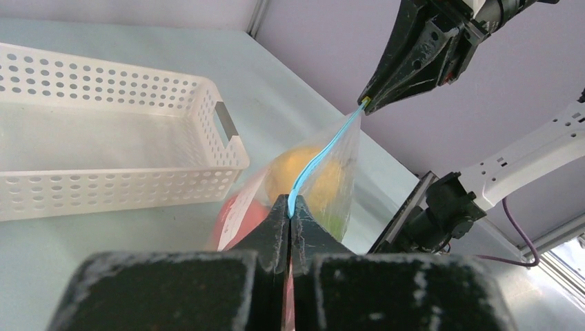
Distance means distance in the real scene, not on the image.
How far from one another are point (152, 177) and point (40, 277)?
135mm

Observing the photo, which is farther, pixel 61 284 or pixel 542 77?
pixel 542 77

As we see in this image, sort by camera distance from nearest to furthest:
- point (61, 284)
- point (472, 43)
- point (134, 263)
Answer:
1. point (134, 263)
2. point (472, 43)
3. point (61, 284)

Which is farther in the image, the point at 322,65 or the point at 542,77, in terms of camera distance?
the point at 322,65

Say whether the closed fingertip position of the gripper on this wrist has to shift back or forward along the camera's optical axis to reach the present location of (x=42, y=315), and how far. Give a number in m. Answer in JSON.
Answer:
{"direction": "forward", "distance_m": 0.112}

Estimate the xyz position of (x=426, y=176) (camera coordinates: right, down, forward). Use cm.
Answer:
(36.6, 2.9, 82.1)

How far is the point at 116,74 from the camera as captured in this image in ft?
1.407

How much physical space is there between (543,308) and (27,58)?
995mm

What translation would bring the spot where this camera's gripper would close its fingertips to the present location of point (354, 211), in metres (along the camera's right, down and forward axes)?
(0.115, 0.068, 0.417)

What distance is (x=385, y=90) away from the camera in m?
0.300

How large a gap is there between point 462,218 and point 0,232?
1.936ft

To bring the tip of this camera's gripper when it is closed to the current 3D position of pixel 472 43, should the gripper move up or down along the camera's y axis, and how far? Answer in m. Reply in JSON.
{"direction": "up", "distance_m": 0.117}

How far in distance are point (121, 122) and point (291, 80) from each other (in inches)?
19.97

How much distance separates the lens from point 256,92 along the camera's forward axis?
0.714 metres

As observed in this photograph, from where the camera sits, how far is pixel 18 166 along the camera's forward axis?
0.339 m

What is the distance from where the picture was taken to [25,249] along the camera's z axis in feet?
0.949

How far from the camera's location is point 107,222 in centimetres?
34.3

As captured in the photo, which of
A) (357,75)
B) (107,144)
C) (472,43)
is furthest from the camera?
(357,75)

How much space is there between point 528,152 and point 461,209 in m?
0.124

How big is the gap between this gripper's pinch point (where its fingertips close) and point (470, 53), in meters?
0.229

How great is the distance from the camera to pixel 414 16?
248 mm

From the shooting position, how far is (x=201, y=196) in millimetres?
406

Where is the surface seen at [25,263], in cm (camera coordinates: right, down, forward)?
(-25.8, 9.3, 28.2)

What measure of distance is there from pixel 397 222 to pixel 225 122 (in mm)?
386

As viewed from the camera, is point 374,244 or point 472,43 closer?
point 472,43

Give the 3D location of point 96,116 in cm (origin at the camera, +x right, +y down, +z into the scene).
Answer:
(-29.8, -7.5, 44.2)

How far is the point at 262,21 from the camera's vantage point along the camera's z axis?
0.986 metres
